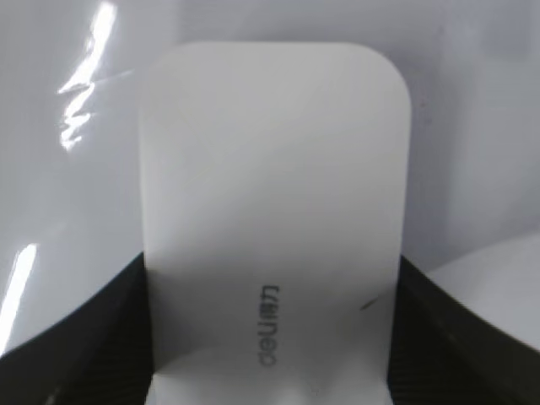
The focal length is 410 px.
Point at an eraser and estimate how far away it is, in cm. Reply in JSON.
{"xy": [270, 195], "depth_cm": 9.4}
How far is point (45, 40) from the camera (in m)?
0.131
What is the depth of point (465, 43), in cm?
11.2
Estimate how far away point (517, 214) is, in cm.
12.2
